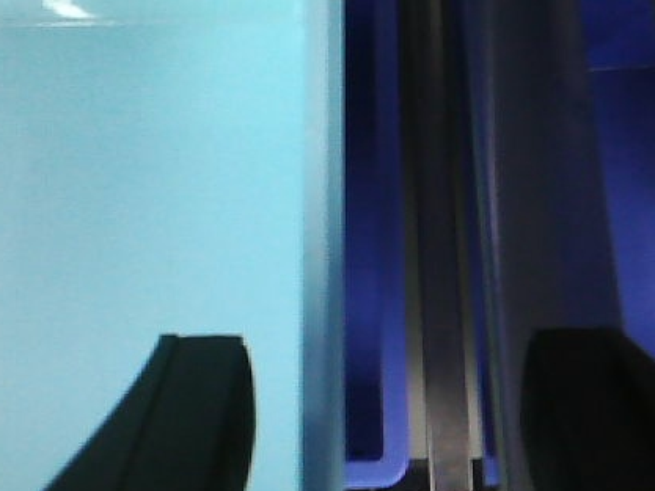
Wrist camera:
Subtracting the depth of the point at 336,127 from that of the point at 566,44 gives 68 mm.
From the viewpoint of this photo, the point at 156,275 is 218 mm away.
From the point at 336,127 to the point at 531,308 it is 90 mm.
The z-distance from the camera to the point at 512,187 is 246 mm.
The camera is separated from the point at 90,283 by 220 mm.
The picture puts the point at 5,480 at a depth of 214 mm.
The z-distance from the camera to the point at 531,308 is 236 mm.
